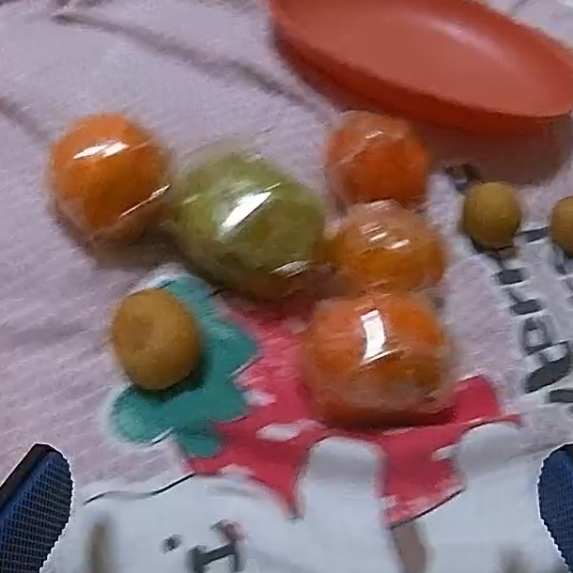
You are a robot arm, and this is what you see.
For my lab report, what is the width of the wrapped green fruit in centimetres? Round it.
5 centimeters
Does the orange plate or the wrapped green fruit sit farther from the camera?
the orange plate
